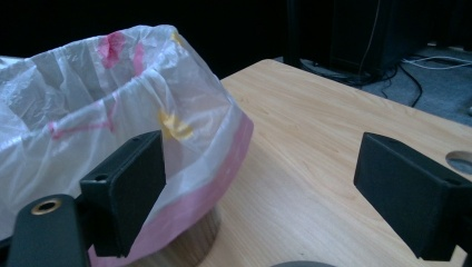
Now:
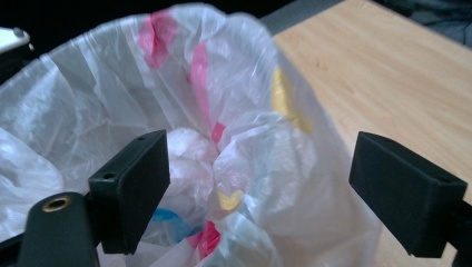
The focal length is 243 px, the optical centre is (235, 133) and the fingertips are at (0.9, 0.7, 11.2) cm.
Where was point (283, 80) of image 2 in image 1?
[176, 37]
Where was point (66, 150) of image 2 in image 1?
[34, 121]
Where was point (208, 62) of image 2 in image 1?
[143, 51]
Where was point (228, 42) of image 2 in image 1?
[155, 38]
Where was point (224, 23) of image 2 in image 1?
[152, 29]
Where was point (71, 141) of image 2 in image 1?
[39, 116]
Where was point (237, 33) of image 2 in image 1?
[159, 32]
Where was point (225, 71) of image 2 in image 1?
[153, 53]
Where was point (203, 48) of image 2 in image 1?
[140, 44]
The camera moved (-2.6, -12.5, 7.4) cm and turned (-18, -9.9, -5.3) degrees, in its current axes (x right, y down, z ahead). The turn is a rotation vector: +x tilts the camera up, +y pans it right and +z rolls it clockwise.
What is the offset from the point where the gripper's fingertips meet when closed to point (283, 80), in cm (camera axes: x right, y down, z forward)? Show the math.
Same point in image 1: (176, 37)
Lens distortion: small
Without the rotation = (176, 37) rotated by (18, 9.9, 5.3) degrees = (226, -68)
Shift in y = -68 − 80 = -148 px
Pixels from centre = -68 − 133 = -201 px
Depth = (focal length × move down − pixels from centre × move ahead) / shift = (243 × (-12.5) − (-201) × 7.4) / (-148) = (-3037.5 − (-1487.4)) / (-148) = -1550.1 / (-148) = 10.5 cm
Right of the camera = (x − centre x) × depth / focal length = (283 − 235) × 10.5 / 243 = 2.1 cm
Down from the camera = (y − centre y) × depth / focal length = (80 − 133) × 10.5 / 243 = -2.3 cm
From the fingertips = (right, down, depth) − fingertips = (2.1, -2.3, 10.5) − (0.9, 0.7, 11.2) = (1.2, -3.0, -0.7) cm
Is that point where the fingertips would close? no
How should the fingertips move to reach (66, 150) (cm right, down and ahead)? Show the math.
Same point in image 1: (34, 121)
Lens distortion: small
Without the rotation = (34, 121) rotated by (18, 9.9, 5.3) degrees = (90, 30)
Shift in y = 30 − 150 = -120 px
Pixels from centre = 30 − 133 = -103 px
Depth = (focal length × move down − pixels from centre × move ahead) / shift = (243 × (-12.5) − (-103) × 7.4) / (-120) = (-3037.5 − (-762.2)) / (-120) = -2275.3 / (-120) = 19.0 cm
Right of the camera ≈ -13.4 cm
Down from the camera ≈ 1.4 cm
From the fingertips = (right, down, depth) − fingertips = (-13.4, 1.4, 19.0) − (0.9, 0.7, 11.2) = (-14.3, 0.7, 7.8) cm
Is that point where the fingertips would close? no
